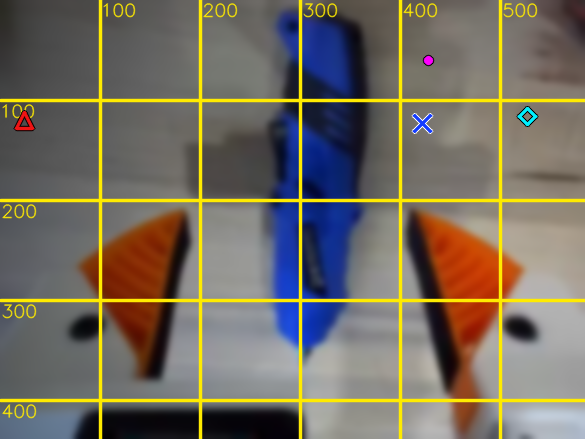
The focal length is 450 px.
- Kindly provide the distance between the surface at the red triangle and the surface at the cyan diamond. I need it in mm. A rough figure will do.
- 300 mm
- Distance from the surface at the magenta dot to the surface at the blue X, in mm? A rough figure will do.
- 37 mm
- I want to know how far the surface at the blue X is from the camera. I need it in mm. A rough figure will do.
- 269 mm
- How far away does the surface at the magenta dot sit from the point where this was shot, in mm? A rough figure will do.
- 253 mm
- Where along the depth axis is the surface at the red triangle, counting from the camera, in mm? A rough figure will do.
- 262 mm
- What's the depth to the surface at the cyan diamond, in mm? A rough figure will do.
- 269 mm
